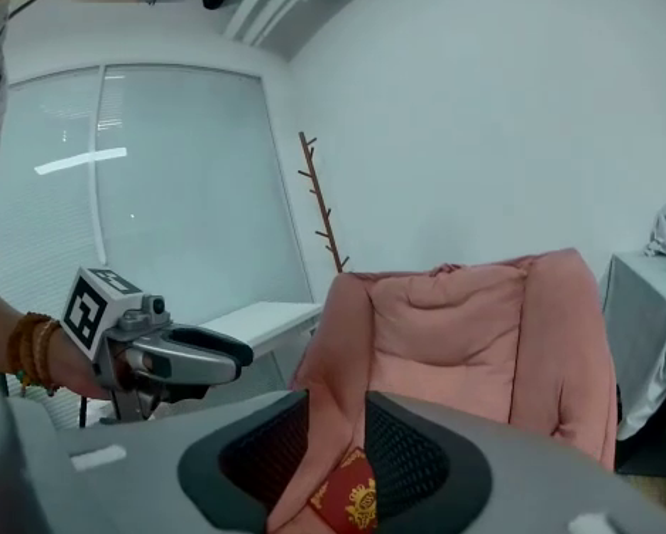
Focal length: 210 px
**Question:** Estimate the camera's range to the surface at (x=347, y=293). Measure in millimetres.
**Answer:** That's 632 mm.

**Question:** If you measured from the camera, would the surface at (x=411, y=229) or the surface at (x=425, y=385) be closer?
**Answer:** Closer: the surface at (x=425, y=385)

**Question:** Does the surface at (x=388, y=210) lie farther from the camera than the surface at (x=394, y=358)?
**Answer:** yes

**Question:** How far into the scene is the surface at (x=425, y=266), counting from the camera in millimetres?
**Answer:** Estimated at 1144 mm.

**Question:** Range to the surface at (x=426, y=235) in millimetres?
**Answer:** Approximately 1115 mm.

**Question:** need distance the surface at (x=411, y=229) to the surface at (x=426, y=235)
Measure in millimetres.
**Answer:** ~95 mm

